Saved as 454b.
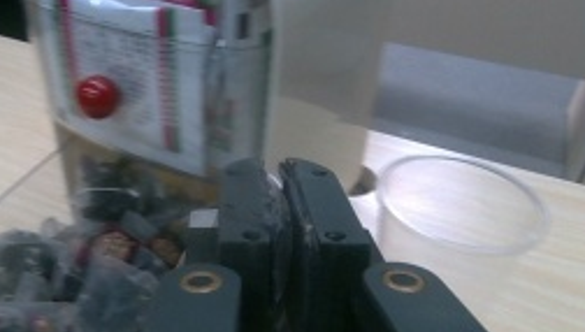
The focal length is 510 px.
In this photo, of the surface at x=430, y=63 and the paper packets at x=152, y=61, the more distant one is the surface at x=430, y=63.
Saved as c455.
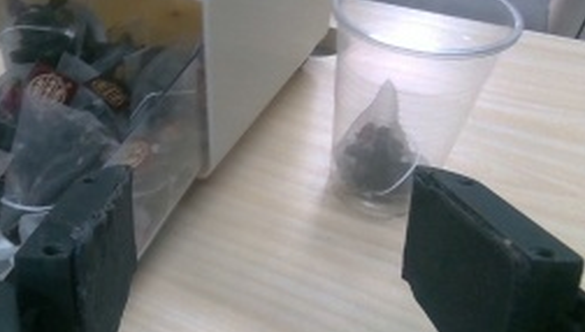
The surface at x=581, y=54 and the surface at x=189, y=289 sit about 32.8 cm from each other.
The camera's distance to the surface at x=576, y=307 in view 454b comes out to 31.7 cm.
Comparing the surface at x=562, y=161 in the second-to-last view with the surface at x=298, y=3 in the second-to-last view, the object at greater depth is the surface at x=562, y=161 in the second-to-last view.
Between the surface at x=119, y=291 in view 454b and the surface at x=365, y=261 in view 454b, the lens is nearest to the surface at x=365, y=261 in view 454b.
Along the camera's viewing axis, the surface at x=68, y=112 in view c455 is 19.2 cm out.
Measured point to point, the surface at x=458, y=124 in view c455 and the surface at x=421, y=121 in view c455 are 2.0 cm apart.
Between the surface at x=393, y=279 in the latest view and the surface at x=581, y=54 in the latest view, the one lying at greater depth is the surface at x=581, y=54 in the latest view.
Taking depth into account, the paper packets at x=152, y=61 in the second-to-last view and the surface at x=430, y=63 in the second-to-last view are 225.1 cm apart.
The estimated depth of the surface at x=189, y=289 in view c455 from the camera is 20.8 cm.
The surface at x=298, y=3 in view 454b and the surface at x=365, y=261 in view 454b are 12.1 cm apart.
